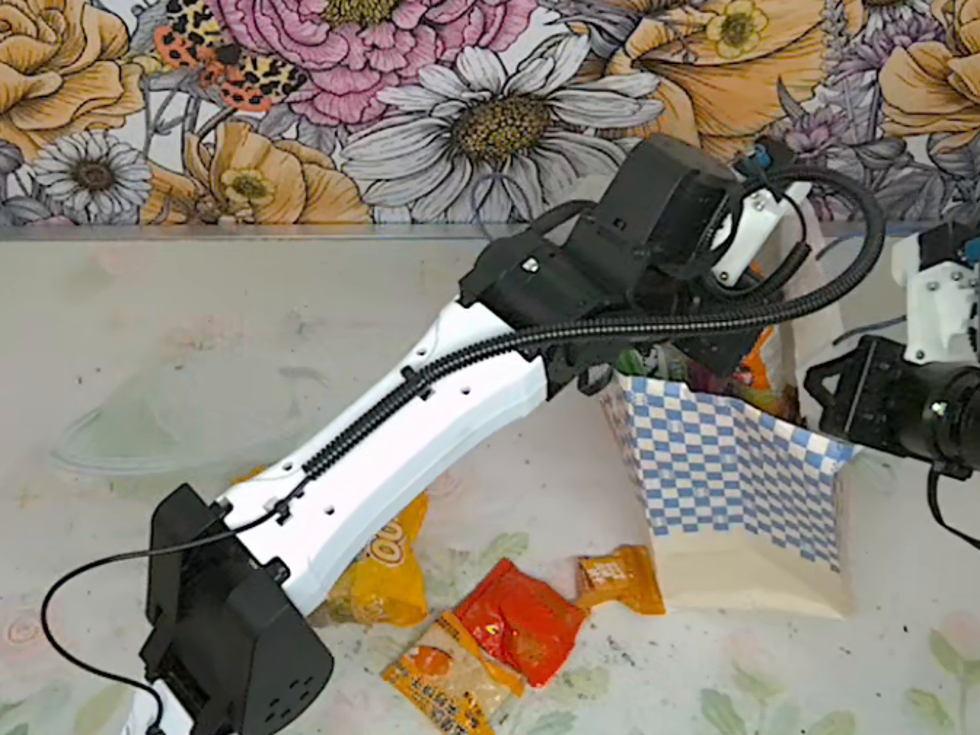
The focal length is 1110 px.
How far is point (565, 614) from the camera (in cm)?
92.8
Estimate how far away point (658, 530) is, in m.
0.883
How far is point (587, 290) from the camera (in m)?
0.594
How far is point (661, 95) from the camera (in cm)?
114.0
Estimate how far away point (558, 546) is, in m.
0.990
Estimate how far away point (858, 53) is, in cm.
110.3
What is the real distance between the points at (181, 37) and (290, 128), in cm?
14.8
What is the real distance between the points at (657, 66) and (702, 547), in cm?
49.4
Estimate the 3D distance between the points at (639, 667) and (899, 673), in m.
0.220
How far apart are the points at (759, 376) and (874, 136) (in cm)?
50.0
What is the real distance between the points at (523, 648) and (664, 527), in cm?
15.6
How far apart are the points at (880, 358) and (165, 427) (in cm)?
65.8
